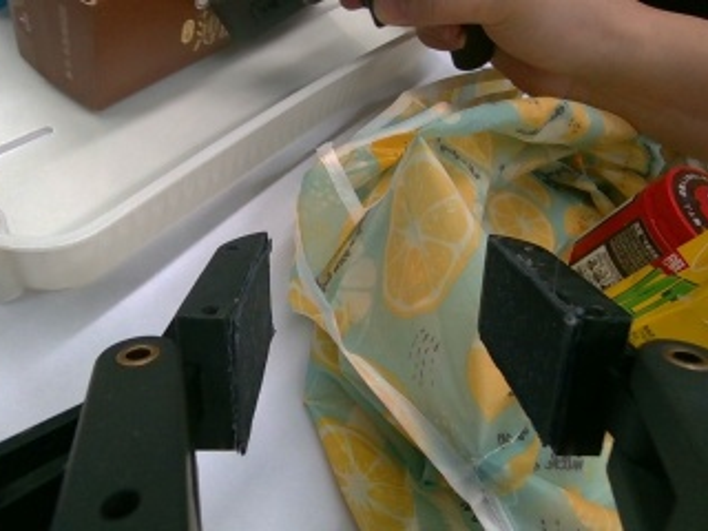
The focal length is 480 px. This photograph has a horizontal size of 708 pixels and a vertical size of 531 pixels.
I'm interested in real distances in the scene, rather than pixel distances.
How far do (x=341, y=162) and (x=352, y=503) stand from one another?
129 millimetres

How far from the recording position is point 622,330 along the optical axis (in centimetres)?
7.4

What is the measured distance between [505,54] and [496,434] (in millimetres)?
215

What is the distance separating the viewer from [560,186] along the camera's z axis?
1.063 ft

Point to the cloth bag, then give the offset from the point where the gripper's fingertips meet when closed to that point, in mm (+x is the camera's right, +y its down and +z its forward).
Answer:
[425, 233], offset (17, -16, 29)

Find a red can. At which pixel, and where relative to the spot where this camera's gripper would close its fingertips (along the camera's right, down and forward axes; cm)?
(669, 217), offset (13.7, -2.8, 10.9)

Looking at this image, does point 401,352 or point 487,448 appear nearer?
point 487,448

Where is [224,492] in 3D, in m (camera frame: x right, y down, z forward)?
(-0.043, 0.076, 0.157)

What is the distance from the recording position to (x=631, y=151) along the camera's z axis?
297mm

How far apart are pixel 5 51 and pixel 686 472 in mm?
279

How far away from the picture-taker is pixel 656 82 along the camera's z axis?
0.801 feet

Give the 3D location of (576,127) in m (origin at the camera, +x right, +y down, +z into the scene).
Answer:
(0.107, -0.067, 0.237)

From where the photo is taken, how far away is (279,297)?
202 millimetres

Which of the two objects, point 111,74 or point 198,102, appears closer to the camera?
point 111,74

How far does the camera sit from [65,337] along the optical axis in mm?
162

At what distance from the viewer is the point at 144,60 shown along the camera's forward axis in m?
0.22

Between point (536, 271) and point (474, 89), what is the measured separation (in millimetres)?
235

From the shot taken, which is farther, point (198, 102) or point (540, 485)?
point (198, 102)

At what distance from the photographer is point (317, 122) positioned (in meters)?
0.25
